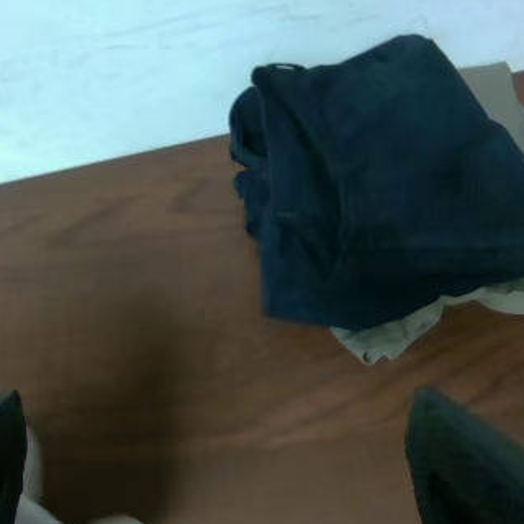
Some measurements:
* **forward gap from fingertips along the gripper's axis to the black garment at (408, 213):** 32.5 centimeters
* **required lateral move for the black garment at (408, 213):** Right
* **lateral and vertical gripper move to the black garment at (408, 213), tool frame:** Right 15.5 centimeters, down 8.9 centimeters
